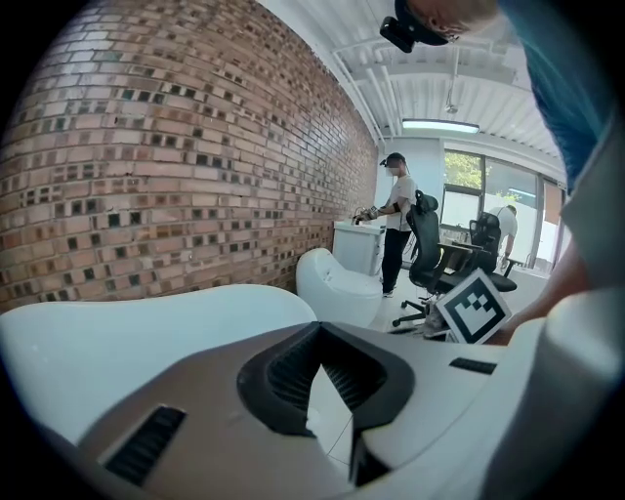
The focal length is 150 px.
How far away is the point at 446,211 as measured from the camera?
2.47 meters

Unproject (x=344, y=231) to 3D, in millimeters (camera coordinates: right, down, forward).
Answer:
(329, -150, 1646)

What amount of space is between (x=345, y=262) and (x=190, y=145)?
65.13 inches

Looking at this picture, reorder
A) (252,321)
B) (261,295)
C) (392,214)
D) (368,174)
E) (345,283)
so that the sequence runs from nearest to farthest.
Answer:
(252,321), (261,295), (345,283), (392,214), (368,174)

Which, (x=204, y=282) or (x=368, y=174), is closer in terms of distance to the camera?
(x=204, y=282)

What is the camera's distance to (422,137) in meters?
2.20

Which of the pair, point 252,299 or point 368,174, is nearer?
point 252,299

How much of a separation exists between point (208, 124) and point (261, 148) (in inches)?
12.79

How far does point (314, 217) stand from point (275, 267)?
0.58 m

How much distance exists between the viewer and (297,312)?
0.60 meters

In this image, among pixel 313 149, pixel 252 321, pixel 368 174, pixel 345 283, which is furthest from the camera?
pixel 368 174

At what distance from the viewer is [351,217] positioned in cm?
209.3

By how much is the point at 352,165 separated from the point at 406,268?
230.7 centimetres

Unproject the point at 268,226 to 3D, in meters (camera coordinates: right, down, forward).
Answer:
(-0.304, -0.124, 0.929)

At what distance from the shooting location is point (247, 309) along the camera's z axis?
25.97 inches

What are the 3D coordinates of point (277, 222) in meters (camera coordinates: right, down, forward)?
(-0.256, -0.159, 0.994)

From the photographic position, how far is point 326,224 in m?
1.55

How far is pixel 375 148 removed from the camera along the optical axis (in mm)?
2605

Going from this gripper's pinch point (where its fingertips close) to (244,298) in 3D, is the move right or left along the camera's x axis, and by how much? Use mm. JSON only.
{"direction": "left", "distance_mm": 363}

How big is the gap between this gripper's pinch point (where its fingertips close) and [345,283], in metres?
0.95

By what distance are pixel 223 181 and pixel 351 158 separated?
1663 mm

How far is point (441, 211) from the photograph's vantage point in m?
2.51

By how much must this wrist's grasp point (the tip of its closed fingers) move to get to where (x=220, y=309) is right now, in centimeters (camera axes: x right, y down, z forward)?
(-45.7, 25.0, 48.8)

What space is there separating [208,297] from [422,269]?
1.48 m

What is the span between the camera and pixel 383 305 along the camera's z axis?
4.973 ft

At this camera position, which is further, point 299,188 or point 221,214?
point 299,188

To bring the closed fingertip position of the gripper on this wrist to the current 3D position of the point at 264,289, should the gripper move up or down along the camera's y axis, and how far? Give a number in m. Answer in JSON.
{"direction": "down", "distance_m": 0.179}
